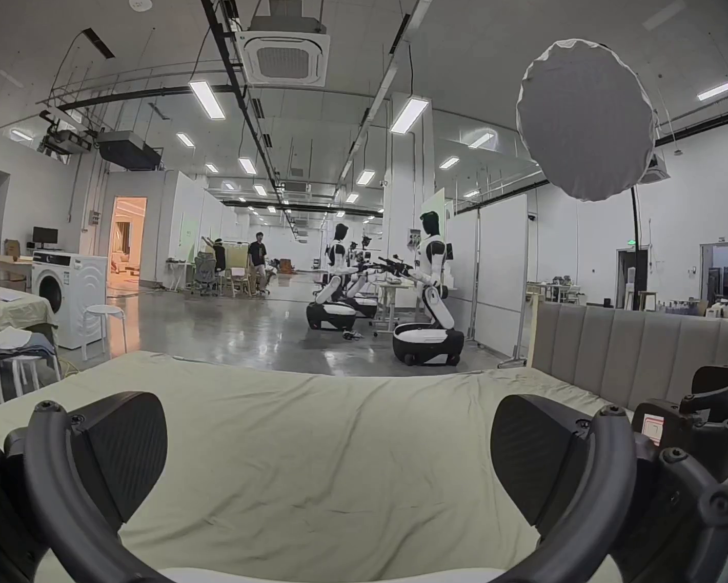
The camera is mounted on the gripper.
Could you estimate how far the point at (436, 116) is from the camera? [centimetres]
Approx. 686.7 centimetres
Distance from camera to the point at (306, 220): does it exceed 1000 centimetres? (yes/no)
No
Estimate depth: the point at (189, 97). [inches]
Approx. 219.8 inches
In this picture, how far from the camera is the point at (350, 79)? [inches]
Approx. 216.1 inches
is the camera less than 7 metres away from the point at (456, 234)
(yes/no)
Yes
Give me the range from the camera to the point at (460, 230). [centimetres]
Approx. 416.1 centimetres
